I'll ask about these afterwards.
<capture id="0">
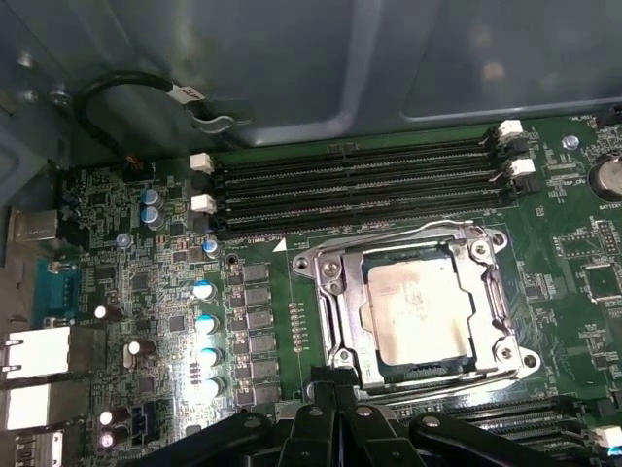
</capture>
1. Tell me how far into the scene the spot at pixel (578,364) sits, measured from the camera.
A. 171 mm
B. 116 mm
A
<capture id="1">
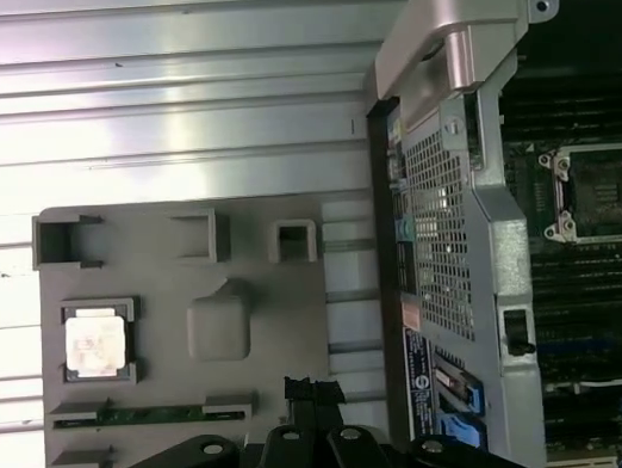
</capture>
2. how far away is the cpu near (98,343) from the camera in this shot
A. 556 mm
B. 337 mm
B
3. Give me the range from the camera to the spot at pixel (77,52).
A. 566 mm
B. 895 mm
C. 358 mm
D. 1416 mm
C
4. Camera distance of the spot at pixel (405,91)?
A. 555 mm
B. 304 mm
B
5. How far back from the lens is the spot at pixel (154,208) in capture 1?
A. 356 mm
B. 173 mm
A
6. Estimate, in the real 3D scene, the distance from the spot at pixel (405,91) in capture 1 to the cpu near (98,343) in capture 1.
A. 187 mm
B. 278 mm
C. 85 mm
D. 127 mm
B
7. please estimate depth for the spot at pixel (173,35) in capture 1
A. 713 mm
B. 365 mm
B
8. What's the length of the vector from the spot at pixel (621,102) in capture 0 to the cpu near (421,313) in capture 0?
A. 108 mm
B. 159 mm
B
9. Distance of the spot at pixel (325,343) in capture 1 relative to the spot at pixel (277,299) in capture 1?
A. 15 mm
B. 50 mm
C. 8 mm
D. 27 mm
B
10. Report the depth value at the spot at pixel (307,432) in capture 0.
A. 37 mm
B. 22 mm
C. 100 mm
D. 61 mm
C
